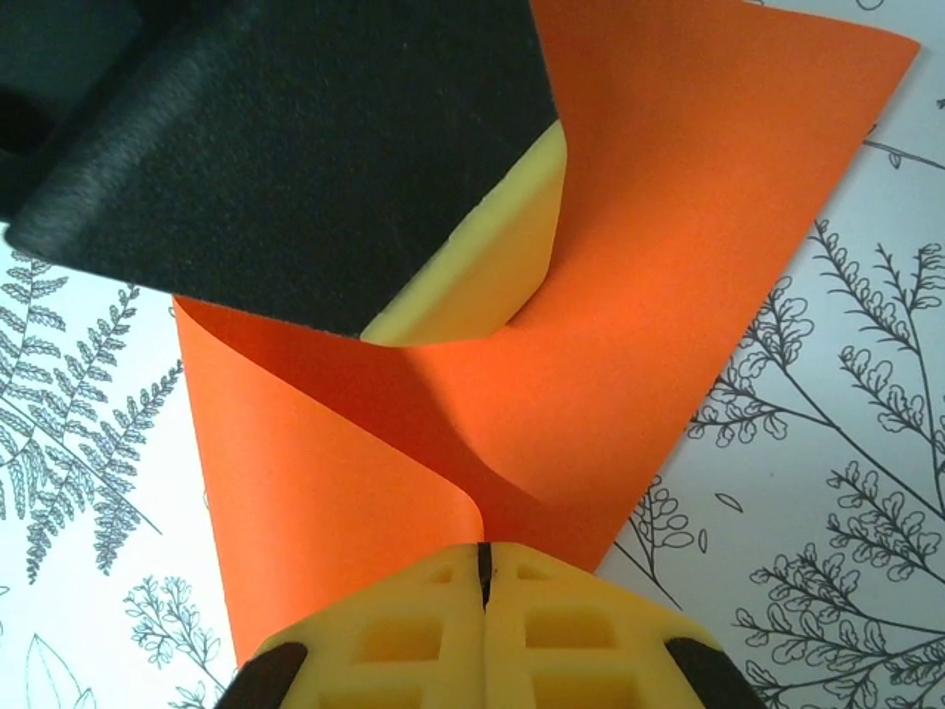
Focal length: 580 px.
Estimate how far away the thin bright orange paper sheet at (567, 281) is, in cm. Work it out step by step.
Actual span ≈ 15.0 cm
Endpoints: (221, 572), (867, 30)
Apparent span = √((867 - 221)² + (572 - 30)²) = 843 px
Distance = focal length · actual span / apparent span = 580 · 15.0 / 843 = 10.3 cm
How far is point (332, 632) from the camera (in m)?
0.065
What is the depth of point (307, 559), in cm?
10.0
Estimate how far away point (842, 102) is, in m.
0.098
